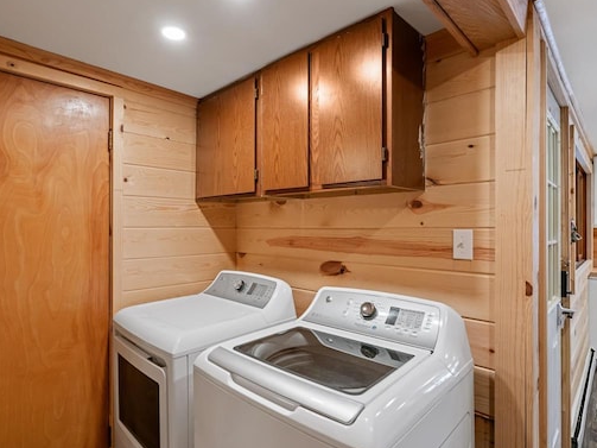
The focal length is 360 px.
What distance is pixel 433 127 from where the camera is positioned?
4.94ft

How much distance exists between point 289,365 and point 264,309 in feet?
1.71

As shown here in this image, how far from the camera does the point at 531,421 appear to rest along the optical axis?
1.29 metres

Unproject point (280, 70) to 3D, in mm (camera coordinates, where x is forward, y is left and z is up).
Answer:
(1671, 86, 713)

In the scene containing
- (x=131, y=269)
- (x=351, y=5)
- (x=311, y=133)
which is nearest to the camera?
(x=351, y=5)

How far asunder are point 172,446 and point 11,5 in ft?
5.51

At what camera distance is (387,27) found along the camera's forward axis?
1306 mm

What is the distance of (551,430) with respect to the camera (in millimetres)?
1735

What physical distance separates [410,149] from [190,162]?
1.31m

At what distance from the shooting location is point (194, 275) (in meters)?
2.16

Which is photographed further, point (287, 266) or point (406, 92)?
point (287, 266)

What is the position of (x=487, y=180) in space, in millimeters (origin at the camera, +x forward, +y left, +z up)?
(1378, -696, 164)

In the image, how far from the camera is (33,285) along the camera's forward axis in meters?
1.58

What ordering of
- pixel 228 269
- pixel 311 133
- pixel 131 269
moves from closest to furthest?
pixel 311 133 < pixel 131 269 < pixel 228 269

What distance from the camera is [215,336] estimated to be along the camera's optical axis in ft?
4.70

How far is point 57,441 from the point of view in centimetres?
163

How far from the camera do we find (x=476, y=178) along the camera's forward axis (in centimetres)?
140

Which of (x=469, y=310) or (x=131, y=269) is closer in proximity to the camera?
(x=469, y=310)

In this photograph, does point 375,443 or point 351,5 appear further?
point 351,5

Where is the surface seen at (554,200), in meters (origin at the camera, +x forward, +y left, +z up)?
(1.90, -1.29, 0.12)

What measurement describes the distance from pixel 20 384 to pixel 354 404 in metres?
1.55

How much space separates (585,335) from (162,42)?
162 inches

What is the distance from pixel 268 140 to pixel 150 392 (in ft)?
3.96
